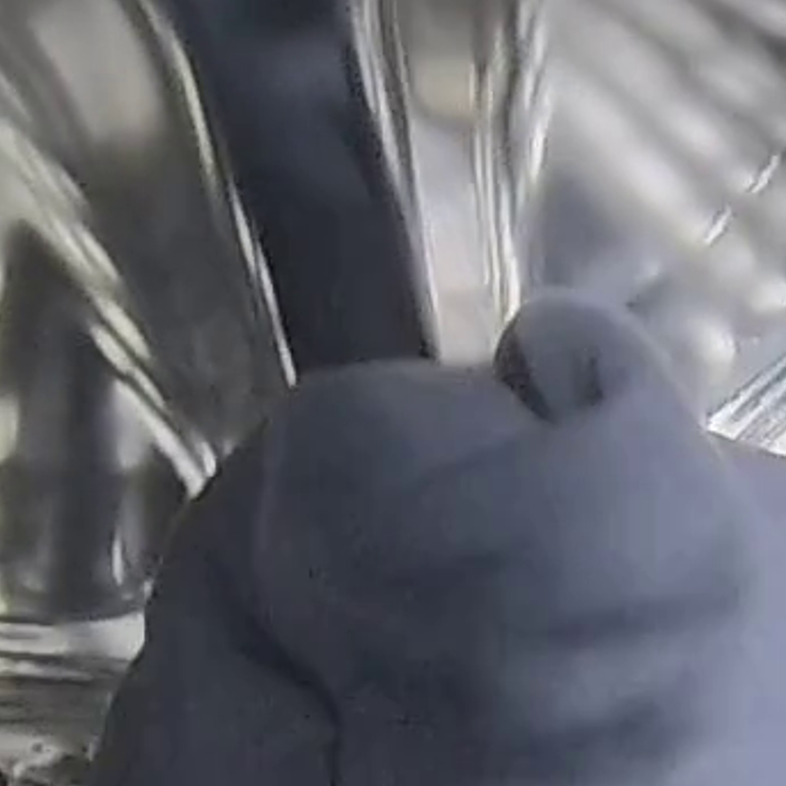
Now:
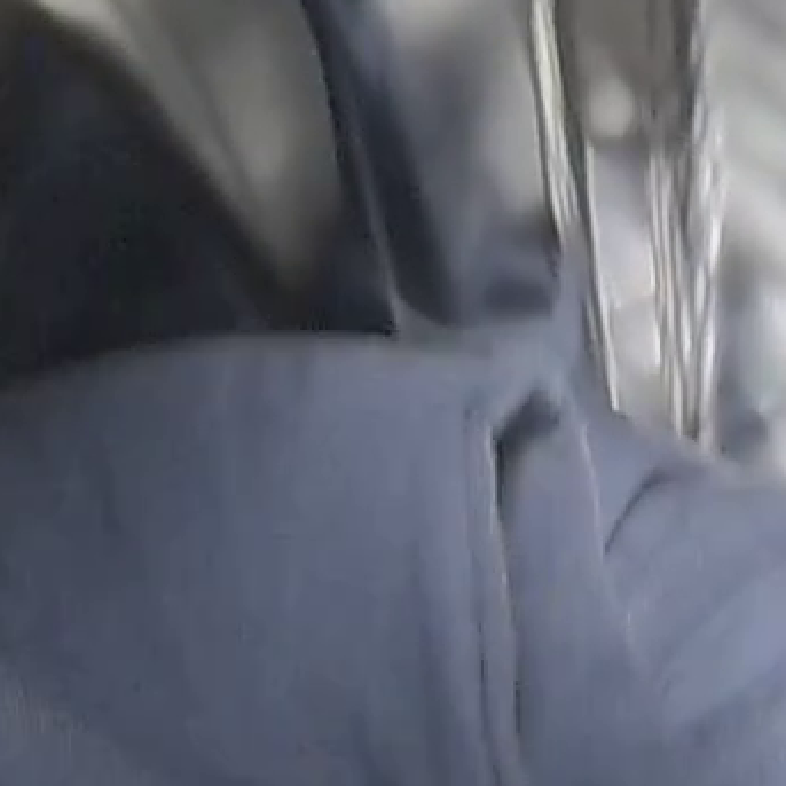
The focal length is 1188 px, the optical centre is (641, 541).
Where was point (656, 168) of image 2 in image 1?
[481, 141]
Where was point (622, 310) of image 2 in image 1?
[448, 283]
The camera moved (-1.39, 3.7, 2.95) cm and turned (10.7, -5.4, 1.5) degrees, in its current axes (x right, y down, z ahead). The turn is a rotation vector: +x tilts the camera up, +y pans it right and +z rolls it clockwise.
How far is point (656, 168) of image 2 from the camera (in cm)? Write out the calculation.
Match in image 1: (481, 141)
Lens distortion: too large to triangulate
Depth ~ 23.2 cm
